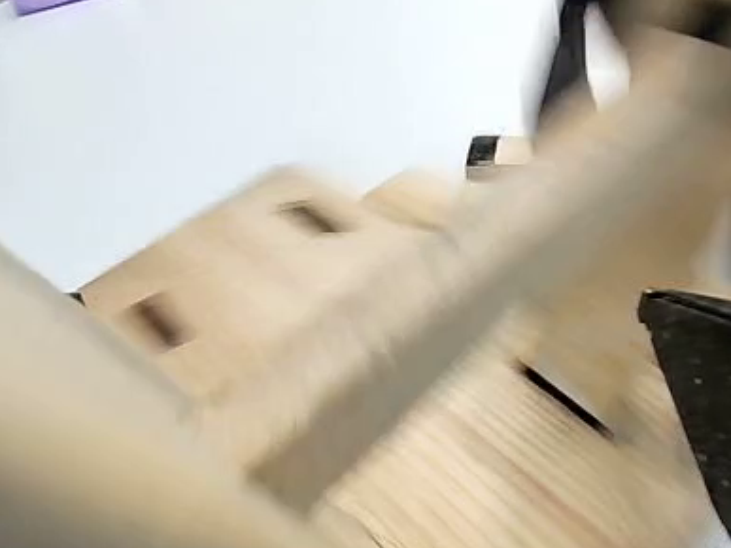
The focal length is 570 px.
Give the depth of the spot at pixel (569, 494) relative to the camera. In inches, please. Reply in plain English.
Along the camera's viewing axis, the spot at pixel (569, 494) is 6.7 in out.
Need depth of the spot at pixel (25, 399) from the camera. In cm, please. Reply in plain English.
Along the camera's viewing axis, the spot at pixel (25, 399) is 5.5 cm out.
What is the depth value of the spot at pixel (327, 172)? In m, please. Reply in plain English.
The z-distance from the camera to the spot at pixel (327, 172) is 0.326 m.
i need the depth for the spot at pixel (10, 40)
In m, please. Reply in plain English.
The camera is separated from the spot at pixel (10, 40) by 0.557 m.
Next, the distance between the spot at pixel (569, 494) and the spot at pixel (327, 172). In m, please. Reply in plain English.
The distance of the spot at pixel (569, 494) from the spot at pixel (327, 172) is about 0.214 m.
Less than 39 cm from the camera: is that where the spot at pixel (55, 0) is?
No
